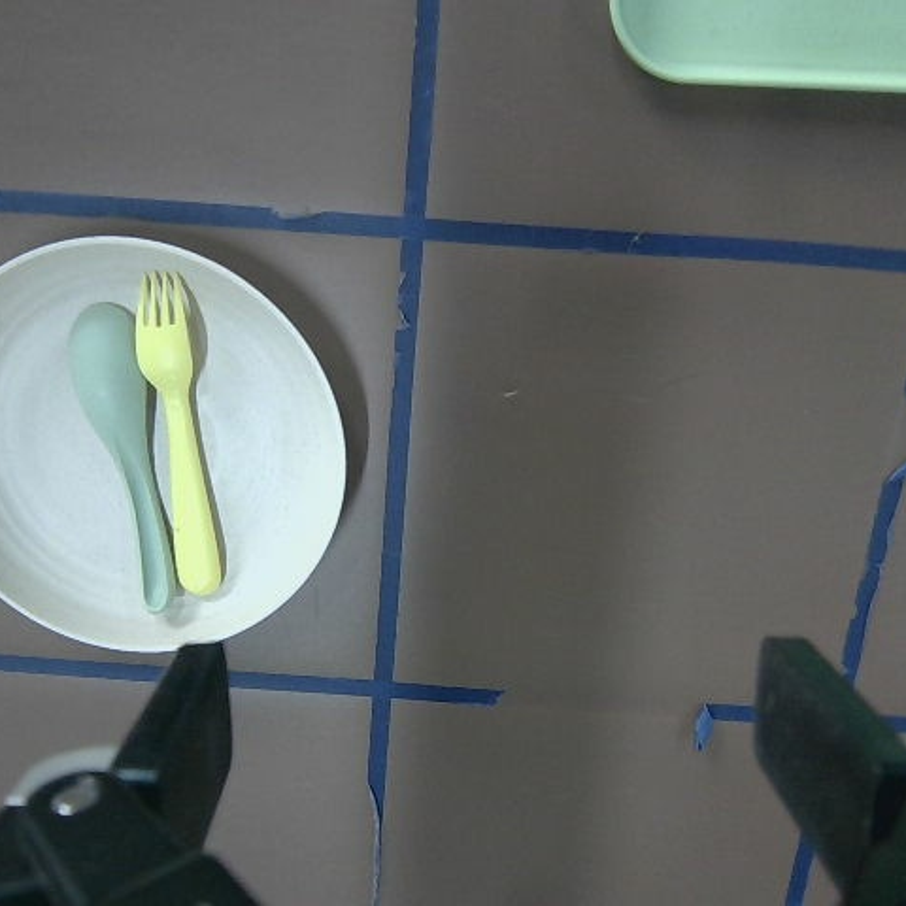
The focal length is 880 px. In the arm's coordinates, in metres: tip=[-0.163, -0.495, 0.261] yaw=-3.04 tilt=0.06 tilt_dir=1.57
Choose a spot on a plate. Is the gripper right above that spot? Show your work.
Plate: at (23, 486)
Where the gripper would land: (466, 382)
Gap right in the picture ≈ -0.217 m
Gap up in the picture ≈ -0.046 m
Picture right, in the arm's axes = (cos(yaw), sin(yaw)) = (cos(-3.04), sin(-3.04)) = (-0.995, -0.101)
Picture up, in the arm's axes = (-sin(yaw), cos(yaw)) = (0.101, -0.995)
Move = gap right · picture right + gap up · picture up = -0.217 · (-0.995, -0.101) + (-0.046) · (0.101, -0.995) = (0.211, 0.068) m
New position = tip + move = (-0.163, -0.495) + (0.211, 0.068) = (0.048, -0.427) m
Length of the move = √(0.211² + 0.068²) = 0.222 m
Lined up (within 0.02 m)? 0.222 ≥ 0.02, so no
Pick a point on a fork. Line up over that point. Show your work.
Fork: at (161, 321)
Where the gripper would land: (466, 382)
Gap right in the picture ≈ -0.136 m
Gap up in the picture ≈ 0.033 m
Picture right, in the arm's axes = (cos(yaw), sin(yaw)) = (cos(-3.04), sin(-3.04)) = (-0.995, -0.101)
Picture up, in the arm's axes = (-sin(yaw), cos(yaw)) = (0.101, -0.995)
Move = gap right · picture right + gap up · picture up = -0.136 · (-0.995, -0.101) + 0.033 · (0.101, -0.995) = (0.139, -0.019) m
New position = tip + move = (-0.163, -0.495) + (0.139, -0.019) = (-0.024, -0.514) m
Length of the move = √(0.139² + (-0.019)²) = 0.140 m
Lined up to begin with (within 0.02 m)? 0.140 ≥ 0.02, so no
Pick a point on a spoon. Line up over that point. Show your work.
Spoon: at (106, 378)
Where the gripper would land: (466, 382)
Gap right in the picture ≈ -0.164 m
Gap up in the picture ≈ 0.009 m
Picture right, in the arm's axes = (cos(yaw), sin(yaw)) = (cos(-3.04), sin(-3.04)) = (-0.995, -0.101)
Picture up, in the arm's axes = (-sin(yaw), cos(yaw)) = (0.101, -0.995)
Move = gap right · picture right + gap up · picture up = -0.164 · (-0.995, -0.101) + 0.009 · (0.101, -0.995) = (0.164, 0.008) m
New position = tip + move = (-0.163, -0.495) + (0.164, 0.008) = (0.001, -0.487) m
Length of the move = √(0.164² + 0.008²) = 0.164 m
Lined up to begin with (within 0.02 m)? 0.164 ≥ 0.02, so no
